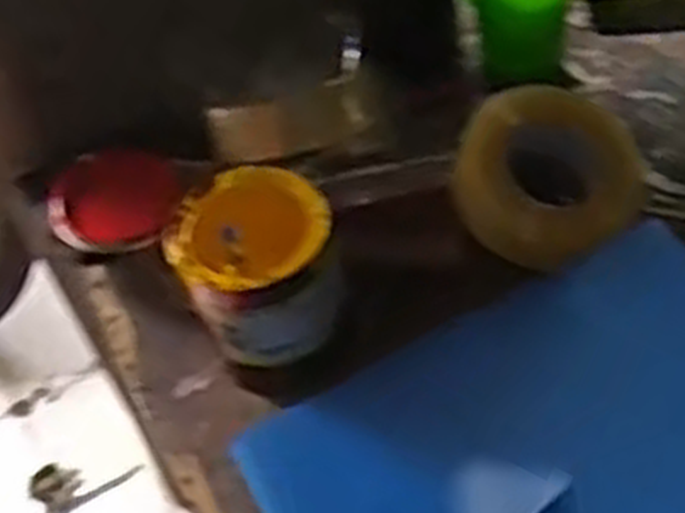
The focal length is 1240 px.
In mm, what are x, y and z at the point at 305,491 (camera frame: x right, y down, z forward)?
(-25, 164, 871)

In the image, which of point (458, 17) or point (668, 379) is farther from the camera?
point (458, 17)

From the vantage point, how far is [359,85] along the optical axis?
3.348 ft

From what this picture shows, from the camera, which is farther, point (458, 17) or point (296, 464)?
point (458, 17)

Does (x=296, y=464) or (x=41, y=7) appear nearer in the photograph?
(x=296, y=464)

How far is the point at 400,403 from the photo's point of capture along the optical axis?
899mm

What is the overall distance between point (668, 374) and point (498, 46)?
0.344 metres

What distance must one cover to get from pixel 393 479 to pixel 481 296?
177 millimetres

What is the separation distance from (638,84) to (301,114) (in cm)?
31.6

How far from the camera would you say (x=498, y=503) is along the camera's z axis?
1.939ft

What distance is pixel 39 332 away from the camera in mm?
1787

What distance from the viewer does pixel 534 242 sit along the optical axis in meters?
0.972

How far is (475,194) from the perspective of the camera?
97.1cm

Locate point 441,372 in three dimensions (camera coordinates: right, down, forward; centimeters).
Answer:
(7.2, 8.5, 90.0)

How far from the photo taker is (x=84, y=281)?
41.13 inches

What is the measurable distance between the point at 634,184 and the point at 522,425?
0.228m

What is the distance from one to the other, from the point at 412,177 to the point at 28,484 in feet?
3.110

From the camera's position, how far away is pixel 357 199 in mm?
969

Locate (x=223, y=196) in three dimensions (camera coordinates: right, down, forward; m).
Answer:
(-0.082, -0.043, 0.897)

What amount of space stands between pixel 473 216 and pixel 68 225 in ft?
1.072

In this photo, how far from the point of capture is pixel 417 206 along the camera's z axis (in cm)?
98.7

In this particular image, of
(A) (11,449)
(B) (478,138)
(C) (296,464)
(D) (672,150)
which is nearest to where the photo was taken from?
(C) (296,464)

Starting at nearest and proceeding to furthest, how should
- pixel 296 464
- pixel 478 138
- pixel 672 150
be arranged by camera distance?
1. pixel 296 464
2. pixel 478 138
3. pixel 672 150
